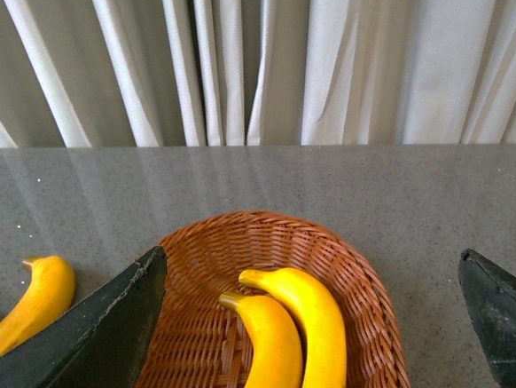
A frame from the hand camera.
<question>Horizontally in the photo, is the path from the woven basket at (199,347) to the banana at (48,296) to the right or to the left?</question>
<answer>left</answer>
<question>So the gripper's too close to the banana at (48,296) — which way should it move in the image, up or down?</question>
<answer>up</answer>
